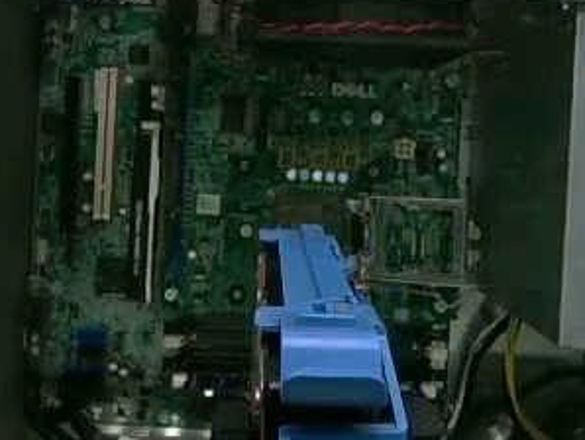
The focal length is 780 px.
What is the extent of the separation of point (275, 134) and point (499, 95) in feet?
0.414

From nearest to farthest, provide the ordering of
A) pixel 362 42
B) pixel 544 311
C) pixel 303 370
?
1. pixel 303 370
2. pixel 362 42
3. pixel 544 311

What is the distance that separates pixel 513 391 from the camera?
17.38 inches

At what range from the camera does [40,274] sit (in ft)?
1.480

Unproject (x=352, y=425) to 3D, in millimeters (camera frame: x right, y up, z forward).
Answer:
(10, -33, 132)

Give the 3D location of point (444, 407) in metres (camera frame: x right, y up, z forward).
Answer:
(0.088, -0.108, 0.470)

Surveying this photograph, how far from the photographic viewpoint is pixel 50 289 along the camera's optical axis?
45.2 cm

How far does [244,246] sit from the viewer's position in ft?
1.494

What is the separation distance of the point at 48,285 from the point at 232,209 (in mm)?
115

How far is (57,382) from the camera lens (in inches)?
17.81

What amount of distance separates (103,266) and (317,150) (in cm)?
14.0

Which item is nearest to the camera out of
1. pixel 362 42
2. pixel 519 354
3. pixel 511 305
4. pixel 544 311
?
pixel 362 42

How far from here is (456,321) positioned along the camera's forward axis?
475 millimetres

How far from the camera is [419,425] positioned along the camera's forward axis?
15.0cm

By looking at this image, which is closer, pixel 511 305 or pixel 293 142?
pixel 511 305

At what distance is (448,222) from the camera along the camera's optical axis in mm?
456

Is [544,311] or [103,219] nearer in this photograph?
[544,311]

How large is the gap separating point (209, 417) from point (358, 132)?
0.185m

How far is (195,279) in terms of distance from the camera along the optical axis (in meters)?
0.455

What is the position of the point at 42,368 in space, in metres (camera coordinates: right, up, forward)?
(-0.145, -0.085, 0.456)

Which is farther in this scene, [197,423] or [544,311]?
[197,423]

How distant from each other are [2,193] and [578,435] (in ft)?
1.169

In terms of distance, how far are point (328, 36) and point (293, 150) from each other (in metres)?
0.145
